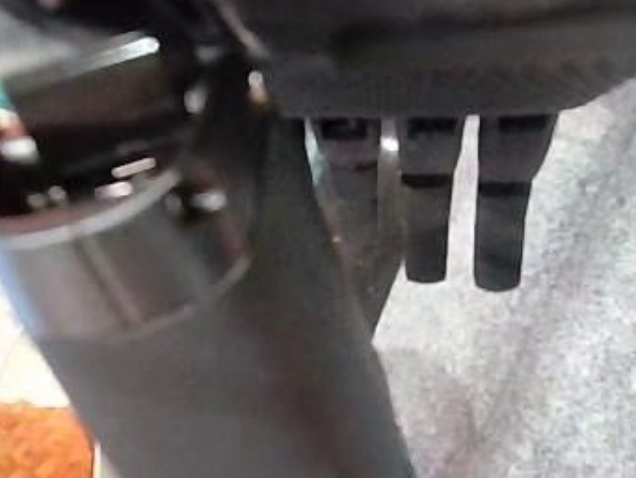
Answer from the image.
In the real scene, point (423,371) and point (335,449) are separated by 54.1 cm, point to point.
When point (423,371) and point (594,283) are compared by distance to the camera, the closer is point (594,283).
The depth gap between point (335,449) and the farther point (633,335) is 36.8 cm.
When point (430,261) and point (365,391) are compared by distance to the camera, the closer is point (365,391).
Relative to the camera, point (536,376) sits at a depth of 49.7 cm.
